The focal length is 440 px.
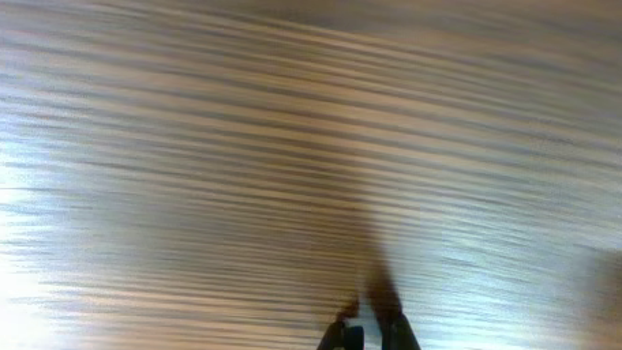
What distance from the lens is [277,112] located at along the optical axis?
0.231ft

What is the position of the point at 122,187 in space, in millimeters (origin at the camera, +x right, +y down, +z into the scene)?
(-32, 2, 78)

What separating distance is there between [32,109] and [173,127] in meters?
0.021

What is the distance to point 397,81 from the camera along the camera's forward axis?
0.067 metres

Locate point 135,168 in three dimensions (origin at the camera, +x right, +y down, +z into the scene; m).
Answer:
(-0.029, -0.001, 0.076)

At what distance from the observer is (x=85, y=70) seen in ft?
0.223

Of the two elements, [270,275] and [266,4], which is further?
[270,275]

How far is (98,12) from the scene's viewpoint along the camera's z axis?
64 millimetres

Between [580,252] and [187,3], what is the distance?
0.083m

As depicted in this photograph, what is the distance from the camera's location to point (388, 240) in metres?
0.082

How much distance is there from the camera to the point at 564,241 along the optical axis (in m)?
0.081

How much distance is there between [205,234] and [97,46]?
35 mm

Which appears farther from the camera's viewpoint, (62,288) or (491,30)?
(62,288)

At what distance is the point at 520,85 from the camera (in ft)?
0.220

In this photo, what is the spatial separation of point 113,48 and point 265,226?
37 millimetres

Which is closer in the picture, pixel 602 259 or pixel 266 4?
pixel 266 4

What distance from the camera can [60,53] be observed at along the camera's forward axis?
0.067 metres

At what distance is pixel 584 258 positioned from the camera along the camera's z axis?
8.3 cm

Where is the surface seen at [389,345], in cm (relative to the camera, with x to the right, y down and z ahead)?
(1.5, 3.2, 8.2)

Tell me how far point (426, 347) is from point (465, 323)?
0.011 meters

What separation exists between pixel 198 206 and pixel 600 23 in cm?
7.1
